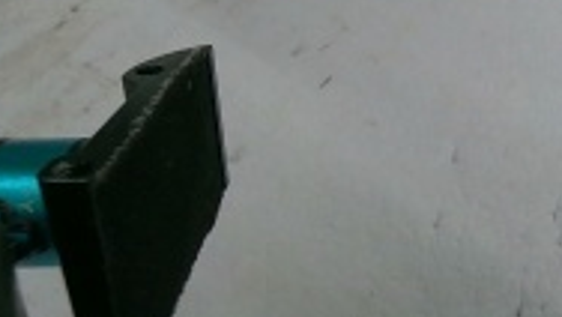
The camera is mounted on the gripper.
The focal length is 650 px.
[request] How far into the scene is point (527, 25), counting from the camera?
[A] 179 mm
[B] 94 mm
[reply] [A]
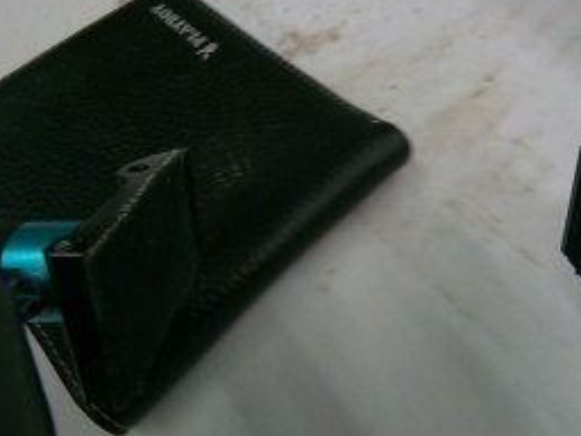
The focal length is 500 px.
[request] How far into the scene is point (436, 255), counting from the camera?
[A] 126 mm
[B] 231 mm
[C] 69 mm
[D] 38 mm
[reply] [A]
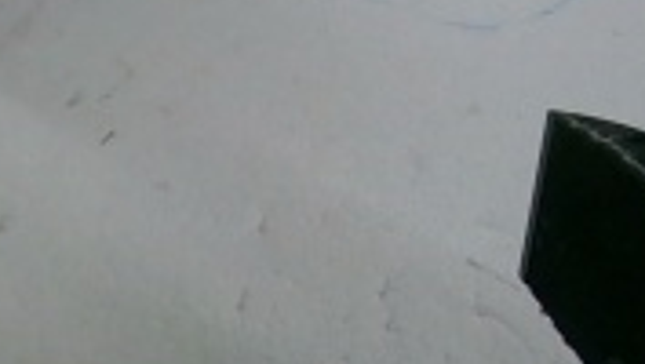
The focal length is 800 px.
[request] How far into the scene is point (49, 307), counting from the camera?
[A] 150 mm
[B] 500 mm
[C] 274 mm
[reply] [A]
